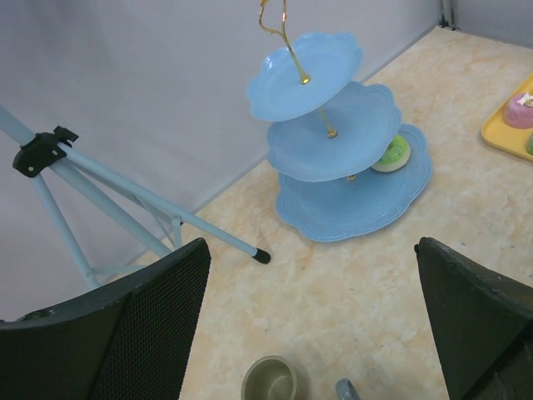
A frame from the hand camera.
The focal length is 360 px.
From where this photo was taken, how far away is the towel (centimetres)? No towel in this image.
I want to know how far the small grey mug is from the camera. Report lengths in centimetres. 42.9 cm.
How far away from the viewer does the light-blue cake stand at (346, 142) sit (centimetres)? 50.4 cm.
